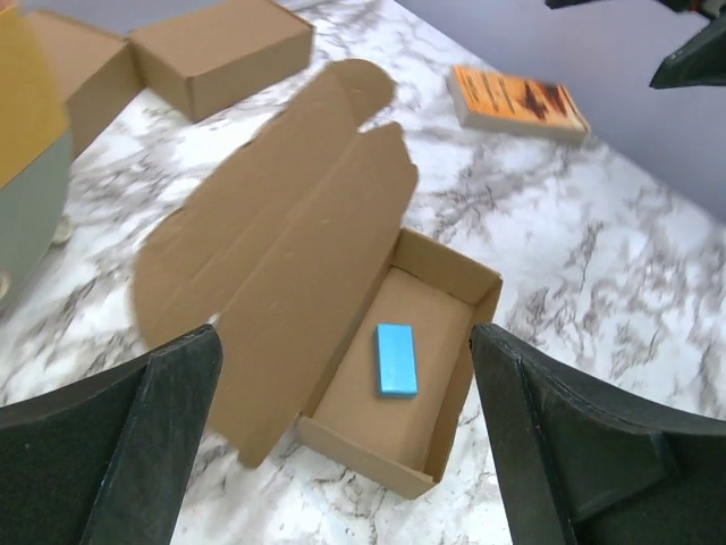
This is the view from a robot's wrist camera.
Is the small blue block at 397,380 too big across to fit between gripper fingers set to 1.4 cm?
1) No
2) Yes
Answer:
2)
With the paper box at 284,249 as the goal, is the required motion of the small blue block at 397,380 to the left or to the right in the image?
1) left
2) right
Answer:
1)
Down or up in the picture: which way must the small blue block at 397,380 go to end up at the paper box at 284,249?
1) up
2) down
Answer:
1)
